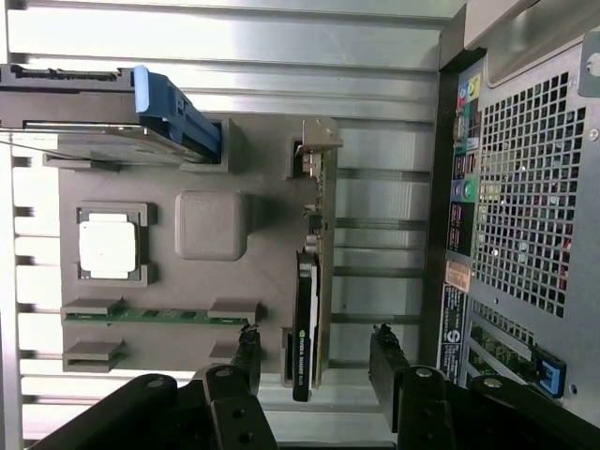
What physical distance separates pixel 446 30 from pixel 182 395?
286 mm

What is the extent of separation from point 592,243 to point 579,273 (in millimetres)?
14

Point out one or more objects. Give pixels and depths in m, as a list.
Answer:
- gpu [307, 313]: 0.222 m

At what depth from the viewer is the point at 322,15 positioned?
0.929 ft

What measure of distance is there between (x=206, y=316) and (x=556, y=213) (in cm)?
23.3

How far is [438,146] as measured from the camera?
276mm

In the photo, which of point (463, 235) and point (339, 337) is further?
point (339, 337)

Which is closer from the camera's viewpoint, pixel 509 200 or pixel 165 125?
pixel 165 125

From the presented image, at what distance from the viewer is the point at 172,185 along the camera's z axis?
28.8 centimetres

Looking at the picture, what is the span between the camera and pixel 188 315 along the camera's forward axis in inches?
11.19

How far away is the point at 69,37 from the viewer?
28.6 centimetres

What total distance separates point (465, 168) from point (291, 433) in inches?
10.16

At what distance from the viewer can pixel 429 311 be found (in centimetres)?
29.1

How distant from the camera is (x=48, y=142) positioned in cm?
17.7

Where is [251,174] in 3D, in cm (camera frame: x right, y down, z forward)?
(-3.7, -4.3, 28.9)

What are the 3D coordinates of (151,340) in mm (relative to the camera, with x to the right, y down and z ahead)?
(-120, 90, 297)

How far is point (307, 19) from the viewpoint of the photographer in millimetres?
284

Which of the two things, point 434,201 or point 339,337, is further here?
point 339,337
